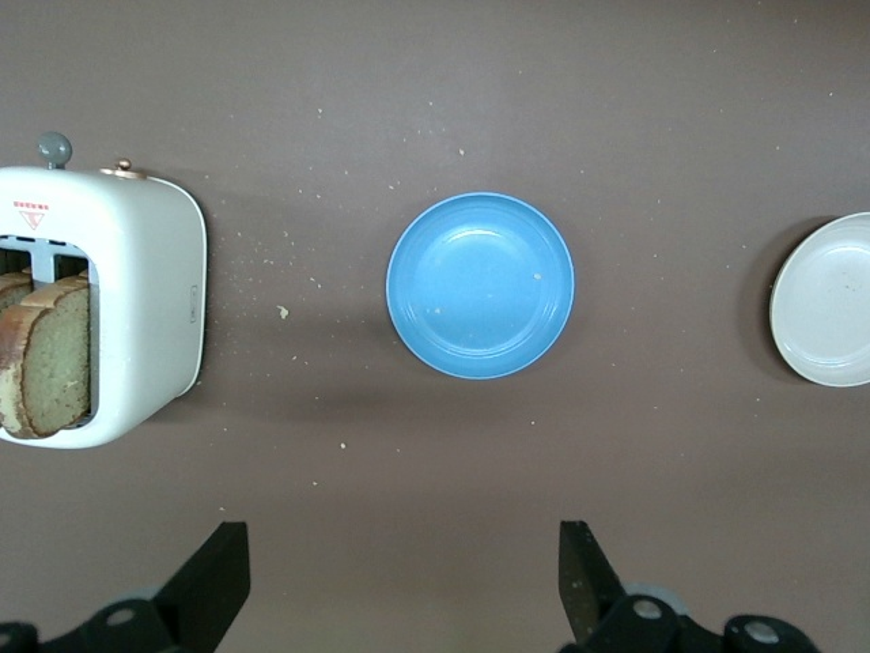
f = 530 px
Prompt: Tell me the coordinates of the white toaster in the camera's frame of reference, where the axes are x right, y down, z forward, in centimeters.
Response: (-24.1, -2.5, 42.6)

